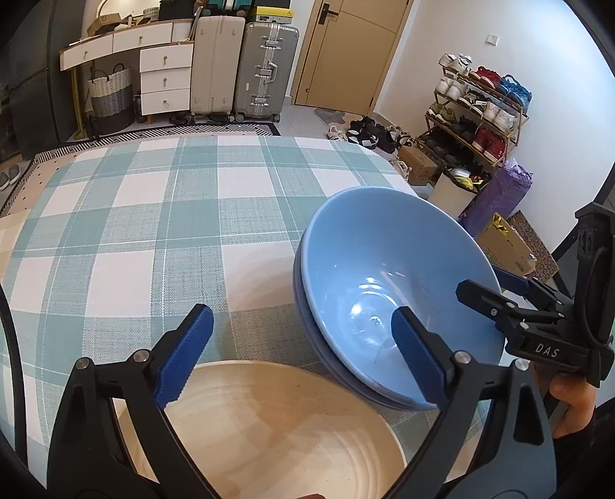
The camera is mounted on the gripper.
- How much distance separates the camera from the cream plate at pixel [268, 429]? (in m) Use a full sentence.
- From the viewpoint of this photo, the cream plate at pixel [268, 429] is 0.154 meters away.
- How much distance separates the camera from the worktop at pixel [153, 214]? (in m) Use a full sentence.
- From the viewpoint of this photo, the worktop at pixel [153, 214] is 0.301 meters away.
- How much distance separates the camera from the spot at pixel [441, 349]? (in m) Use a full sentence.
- From the viewpoint of this photo, the spot at pixel [441, 349] is 0.081 meters away.
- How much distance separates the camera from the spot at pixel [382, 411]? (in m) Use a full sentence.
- From the viewpoint of this photo, the spot at pixel [382, 411] is 0.181 meters away.
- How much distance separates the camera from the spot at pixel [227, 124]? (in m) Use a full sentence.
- From the viewpoint of this photo, the spot at pixel [227, 124] is 1.792 meters away.
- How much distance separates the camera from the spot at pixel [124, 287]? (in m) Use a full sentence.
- From the viewpoint of this photo, the spot at pixel [124, 287] is 0.214 meters away.
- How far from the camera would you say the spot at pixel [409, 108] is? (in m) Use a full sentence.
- The distance from the camera to the spot at pixel [409, 108] comes out to 2.203 meters.
